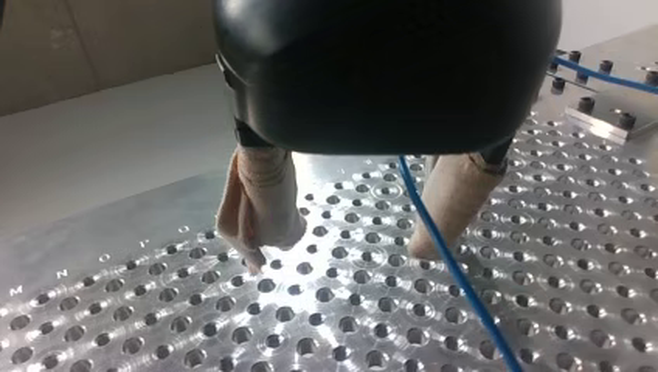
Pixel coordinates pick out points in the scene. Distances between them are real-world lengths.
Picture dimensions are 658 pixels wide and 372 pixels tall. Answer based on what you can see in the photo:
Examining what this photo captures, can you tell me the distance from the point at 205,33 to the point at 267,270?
2.339 meters

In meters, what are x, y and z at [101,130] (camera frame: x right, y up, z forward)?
(-0.928, 0.278, 1.888)

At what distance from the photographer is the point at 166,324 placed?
20.4cm

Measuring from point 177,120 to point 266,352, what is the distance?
188.7 cm

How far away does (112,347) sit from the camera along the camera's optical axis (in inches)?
7.71

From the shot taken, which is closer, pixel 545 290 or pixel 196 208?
pixel 545 290

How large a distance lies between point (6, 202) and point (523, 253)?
1751mm

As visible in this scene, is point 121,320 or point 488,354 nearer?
point 488,354

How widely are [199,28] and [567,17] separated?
1610mm

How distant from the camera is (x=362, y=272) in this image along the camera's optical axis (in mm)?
225

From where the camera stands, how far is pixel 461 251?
23.3cm

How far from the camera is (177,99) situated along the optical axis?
82.31 inches

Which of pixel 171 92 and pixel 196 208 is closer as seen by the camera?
pixel 196 208

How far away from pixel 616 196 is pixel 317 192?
0.167 metres

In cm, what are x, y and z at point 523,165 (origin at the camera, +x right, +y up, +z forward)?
(11.6, 2.2, 29.0)

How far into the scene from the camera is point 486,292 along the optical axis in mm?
211

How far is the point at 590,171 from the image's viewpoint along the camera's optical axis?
28.4 cm

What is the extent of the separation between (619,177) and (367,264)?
163 mm

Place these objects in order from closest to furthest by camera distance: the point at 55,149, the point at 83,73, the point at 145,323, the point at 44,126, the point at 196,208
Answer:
the point at 145,323, the point at 196,208, the point at 55,149, the point at 44,126, the point at 83,73

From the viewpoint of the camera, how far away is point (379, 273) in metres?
0.223

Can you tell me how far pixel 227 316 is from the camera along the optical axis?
0.677 feet

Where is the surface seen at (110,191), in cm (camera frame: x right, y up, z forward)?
(-73.0, 3.0, 154.7)

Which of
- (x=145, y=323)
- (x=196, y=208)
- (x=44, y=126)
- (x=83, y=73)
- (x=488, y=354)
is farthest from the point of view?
(x=83, y=73)
